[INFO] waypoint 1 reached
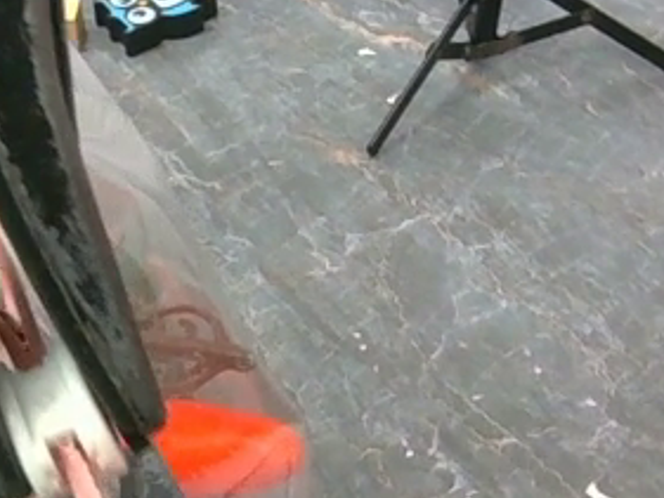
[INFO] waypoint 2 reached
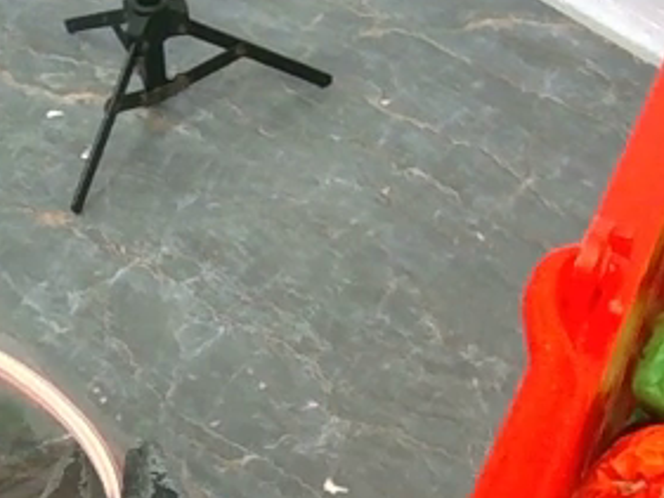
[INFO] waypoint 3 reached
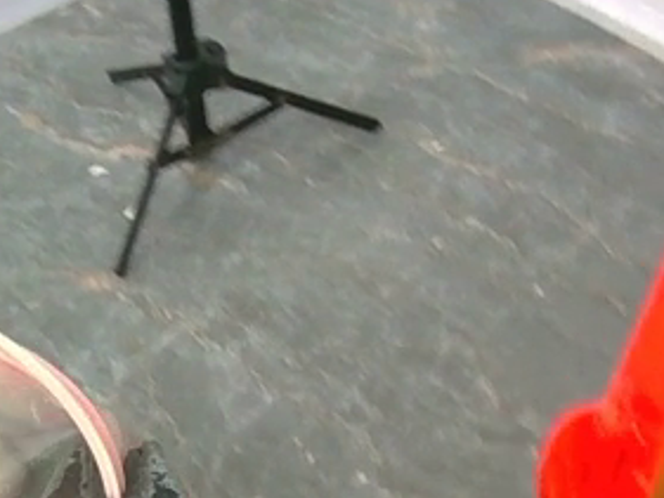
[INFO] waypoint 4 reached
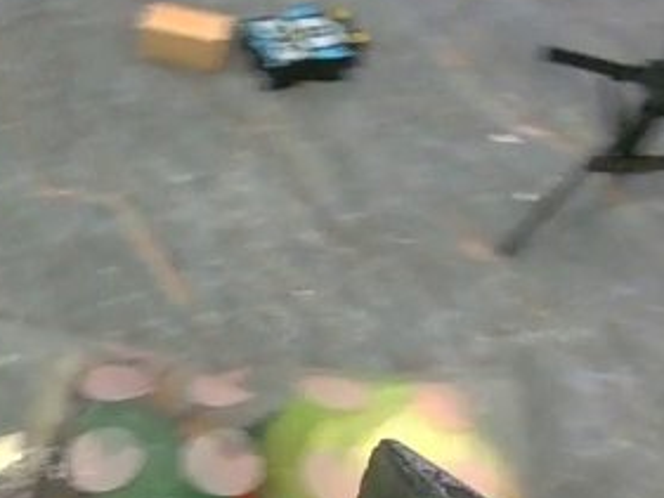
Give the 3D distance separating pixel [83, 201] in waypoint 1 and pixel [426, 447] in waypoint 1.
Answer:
377 mm
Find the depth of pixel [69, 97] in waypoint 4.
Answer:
602 mm
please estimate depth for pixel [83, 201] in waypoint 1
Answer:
87 mm
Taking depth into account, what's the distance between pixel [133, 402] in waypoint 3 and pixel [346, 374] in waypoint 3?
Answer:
108 mm
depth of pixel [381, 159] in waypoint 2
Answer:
617 mm
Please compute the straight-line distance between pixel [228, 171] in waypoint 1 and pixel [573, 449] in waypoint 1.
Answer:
234 mm
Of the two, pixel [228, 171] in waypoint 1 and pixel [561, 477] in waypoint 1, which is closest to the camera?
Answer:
Pixel [561, 477] in waypoint 1
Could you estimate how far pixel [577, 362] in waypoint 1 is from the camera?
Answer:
486 mm
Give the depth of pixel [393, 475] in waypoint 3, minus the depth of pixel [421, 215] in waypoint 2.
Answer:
-107 mm
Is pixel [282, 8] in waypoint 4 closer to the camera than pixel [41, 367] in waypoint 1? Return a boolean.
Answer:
False
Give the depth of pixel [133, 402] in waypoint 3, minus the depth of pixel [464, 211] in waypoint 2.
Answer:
-83 mm
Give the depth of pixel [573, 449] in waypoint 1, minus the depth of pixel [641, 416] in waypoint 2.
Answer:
153 mm
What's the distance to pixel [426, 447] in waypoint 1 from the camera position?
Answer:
449 mm
